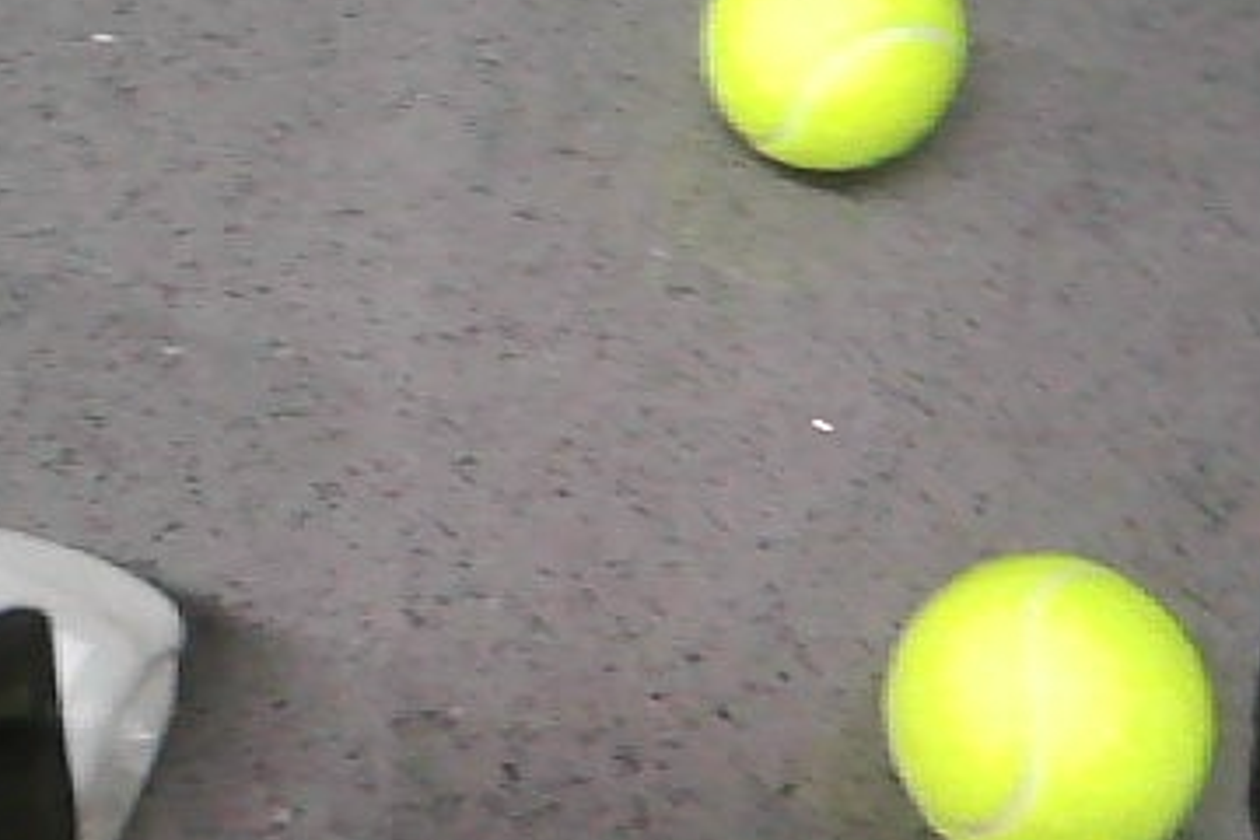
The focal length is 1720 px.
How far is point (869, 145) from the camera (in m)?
0.447
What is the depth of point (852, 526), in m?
0.423
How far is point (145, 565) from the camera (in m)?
0.389
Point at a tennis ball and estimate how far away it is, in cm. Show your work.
Location: (1044, 684)
Edge pixels: (889, 734), (1209, 699)
Size in pixels = √((1209 - 889)² + (734 - 699)²) = 322 px
True size ≈ 6.6 cm
Depth = focal length × true size / size in pixels = 1720 × 6.6 / 322 = 35.3 cm
